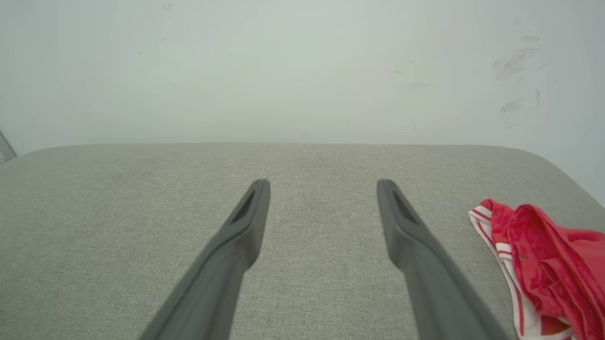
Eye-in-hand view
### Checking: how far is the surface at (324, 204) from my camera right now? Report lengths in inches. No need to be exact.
Approx. 14 inches.

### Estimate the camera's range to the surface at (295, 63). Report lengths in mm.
Approx. 609 millimetres.

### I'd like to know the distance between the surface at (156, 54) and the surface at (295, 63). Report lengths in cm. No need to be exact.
Approx. 33 centimetres.

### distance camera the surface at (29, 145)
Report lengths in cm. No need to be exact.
Approx. 89 centimetres.

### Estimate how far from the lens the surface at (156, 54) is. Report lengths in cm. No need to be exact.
Approx. 65 centimetres.

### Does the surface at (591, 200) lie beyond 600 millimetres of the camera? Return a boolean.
False

